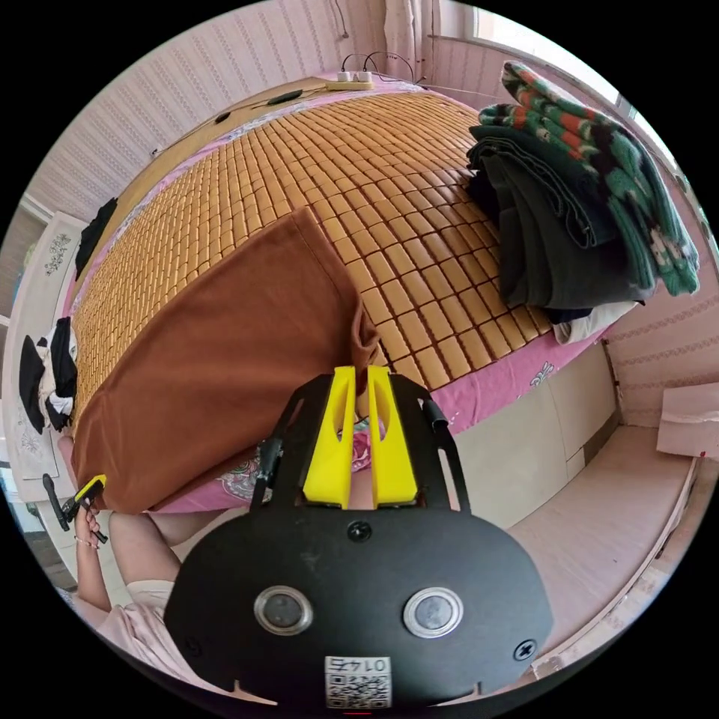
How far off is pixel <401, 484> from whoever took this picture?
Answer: 6.1 cm.
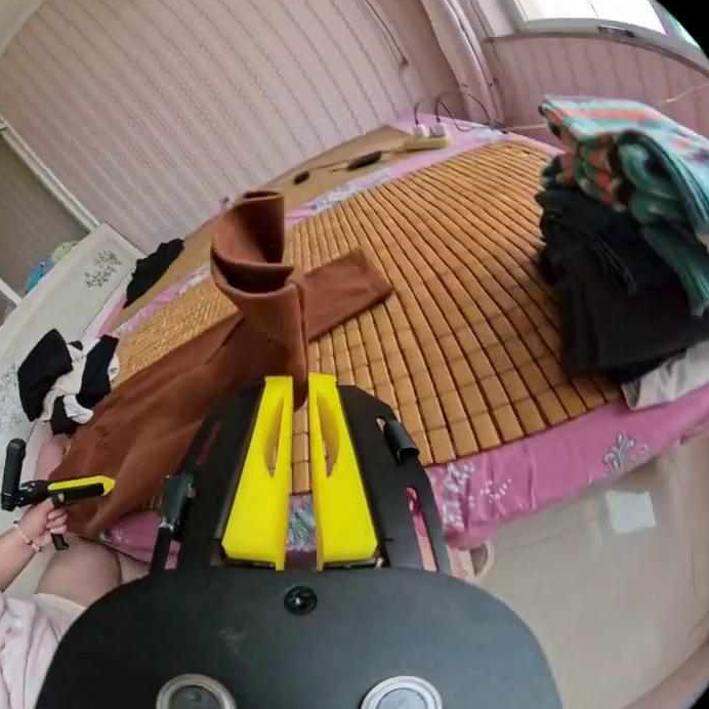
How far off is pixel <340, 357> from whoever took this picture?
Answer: 39.8 cm.
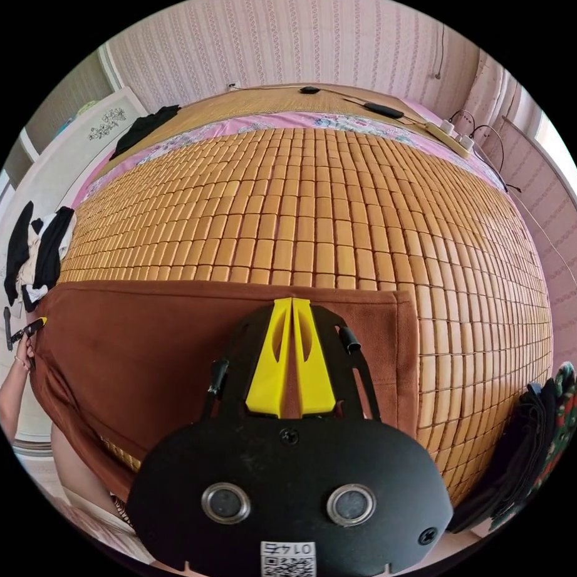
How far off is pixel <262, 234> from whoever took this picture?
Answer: 20.0 cm.
